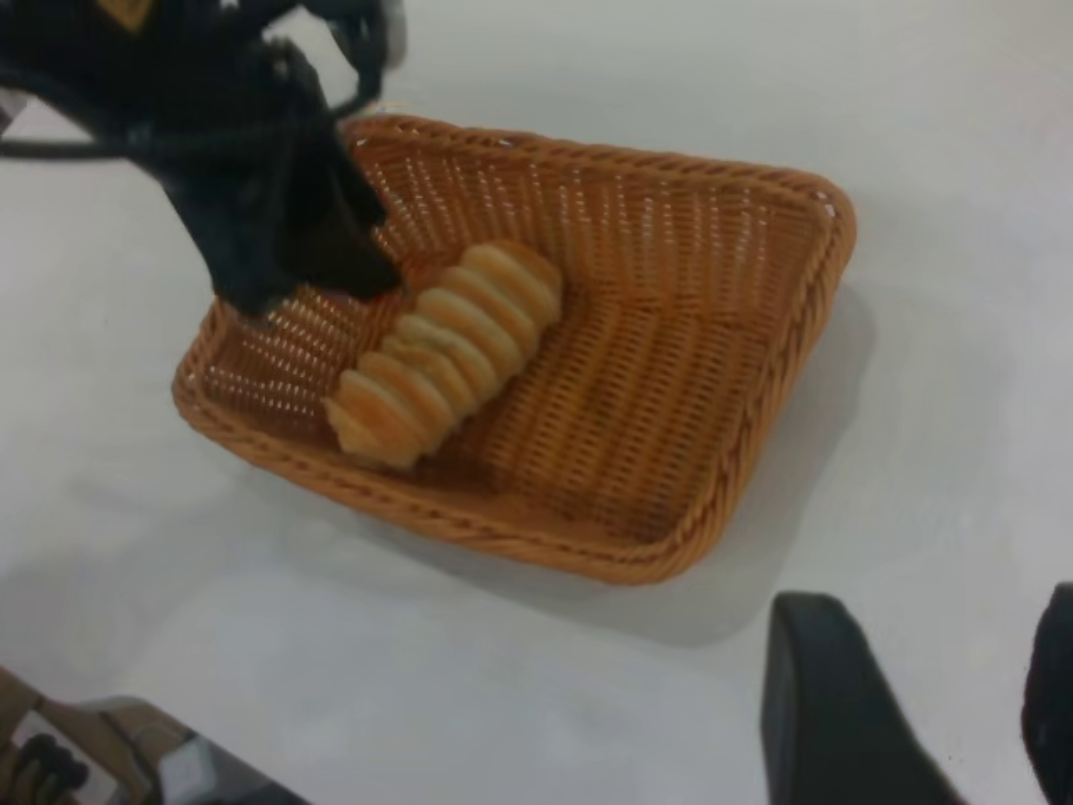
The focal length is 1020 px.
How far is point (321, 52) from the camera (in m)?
0.758
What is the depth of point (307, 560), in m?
0.546
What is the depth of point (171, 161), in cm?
35.6
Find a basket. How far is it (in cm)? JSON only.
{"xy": [606, 470], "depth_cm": 49.9}
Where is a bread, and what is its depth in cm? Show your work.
Location: (448, 356)
Endpoints: (407, 314), (488, 400)
Apparent size = sqrt((488 - 407)^2 + (400 - 314)^2) = 118 px
Actual size ≈ 6.2 cm
Distance from the camera = focal length * actual size / apparent size = 1020 * 6.2 / 118 = 53.6 cm
